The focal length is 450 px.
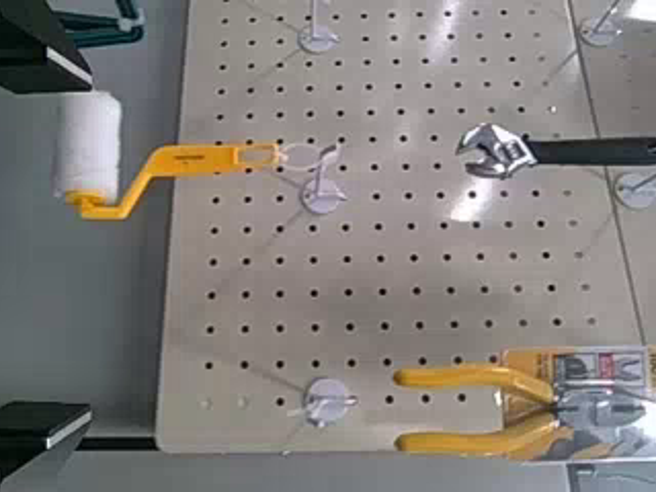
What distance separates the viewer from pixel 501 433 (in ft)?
0.895

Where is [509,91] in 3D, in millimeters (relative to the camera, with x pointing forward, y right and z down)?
(438, 175, -150)

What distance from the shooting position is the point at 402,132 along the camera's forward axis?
42.1 cm

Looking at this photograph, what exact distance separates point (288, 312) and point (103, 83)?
33.3cm

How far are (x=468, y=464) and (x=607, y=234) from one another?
0.232 m

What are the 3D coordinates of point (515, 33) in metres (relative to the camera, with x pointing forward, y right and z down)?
(0.459, 0.190, -0.216)

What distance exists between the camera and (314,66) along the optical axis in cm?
44.0

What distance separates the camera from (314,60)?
443 mm

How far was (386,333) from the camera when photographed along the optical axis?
367 mm

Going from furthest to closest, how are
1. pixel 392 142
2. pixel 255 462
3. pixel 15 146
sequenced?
pixel 15 146, pixel 392 142, pixel 255 462

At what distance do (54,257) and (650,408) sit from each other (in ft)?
1.619

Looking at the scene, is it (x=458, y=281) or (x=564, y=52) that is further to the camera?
(x=564, y=52)

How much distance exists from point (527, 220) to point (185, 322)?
0.309 meters

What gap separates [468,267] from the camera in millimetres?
386

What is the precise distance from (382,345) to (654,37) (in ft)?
1.375

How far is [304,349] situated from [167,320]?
117mm

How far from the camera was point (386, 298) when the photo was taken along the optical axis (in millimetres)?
375

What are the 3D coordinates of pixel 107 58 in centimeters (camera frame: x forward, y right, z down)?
(48.1, -24.6, -21.0)

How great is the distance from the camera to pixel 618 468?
0.356 m

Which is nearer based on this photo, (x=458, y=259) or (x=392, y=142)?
(x=458, y=259)

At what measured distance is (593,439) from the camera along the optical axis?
0.910ft

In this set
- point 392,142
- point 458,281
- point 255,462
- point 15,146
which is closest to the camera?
point 255,462

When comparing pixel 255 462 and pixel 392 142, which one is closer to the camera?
pixel 255 462
